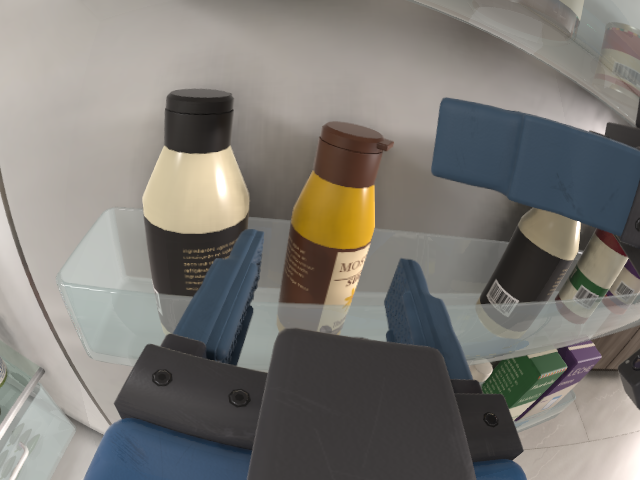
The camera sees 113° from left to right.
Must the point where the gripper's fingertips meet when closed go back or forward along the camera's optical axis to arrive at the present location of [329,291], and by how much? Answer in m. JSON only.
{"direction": "forward", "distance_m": 0.042}

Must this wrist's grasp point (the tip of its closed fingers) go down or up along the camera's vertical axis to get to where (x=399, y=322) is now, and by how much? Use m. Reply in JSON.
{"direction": "down", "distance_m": 0.021}

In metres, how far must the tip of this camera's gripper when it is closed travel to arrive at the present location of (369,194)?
0.051

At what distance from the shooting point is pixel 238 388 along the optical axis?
6.4 cm

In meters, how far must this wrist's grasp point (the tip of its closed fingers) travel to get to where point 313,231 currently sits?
0.031

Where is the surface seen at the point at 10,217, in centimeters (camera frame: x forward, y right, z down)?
(20.7, -29.2, -2.1)

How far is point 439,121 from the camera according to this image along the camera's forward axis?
10.1cm

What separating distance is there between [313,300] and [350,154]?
94 millimetres

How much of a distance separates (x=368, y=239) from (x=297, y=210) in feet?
0.149

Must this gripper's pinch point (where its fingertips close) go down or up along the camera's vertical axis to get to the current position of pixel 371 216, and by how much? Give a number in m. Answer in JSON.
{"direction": "up", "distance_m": 0.028}

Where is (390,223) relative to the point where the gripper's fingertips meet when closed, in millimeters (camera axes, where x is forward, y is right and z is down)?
(108, 55, -28)

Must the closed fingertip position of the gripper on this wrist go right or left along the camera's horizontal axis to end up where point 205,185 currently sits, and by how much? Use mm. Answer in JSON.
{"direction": "left", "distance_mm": 61}

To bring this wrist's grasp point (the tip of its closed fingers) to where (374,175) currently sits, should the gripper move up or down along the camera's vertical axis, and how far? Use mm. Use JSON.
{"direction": "up", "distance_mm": 50}

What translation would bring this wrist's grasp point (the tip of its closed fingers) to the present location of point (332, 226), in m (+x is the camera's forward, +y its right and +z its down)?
(0.019, 0.003, -0.021)

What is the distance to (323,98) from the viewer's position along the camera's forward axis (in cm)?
20.3

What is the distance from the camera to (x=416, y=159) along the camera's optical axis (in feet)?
0.776

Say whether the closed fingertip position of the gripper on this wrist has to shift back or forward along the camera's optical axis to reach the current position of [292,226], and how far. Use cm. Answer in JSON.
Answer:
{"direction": "forward", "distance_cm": 3.7}

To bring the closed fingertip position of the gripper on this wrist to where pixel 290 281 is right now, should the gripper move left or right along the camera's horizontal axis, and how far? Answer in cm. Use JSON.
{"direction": "left", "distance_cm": 2.3}

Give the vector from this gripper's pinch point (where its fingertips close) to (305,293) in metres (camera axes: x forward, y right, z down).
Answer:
(0.045, -0.013, 0.020)

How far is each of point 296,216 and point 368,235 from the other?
44 mm
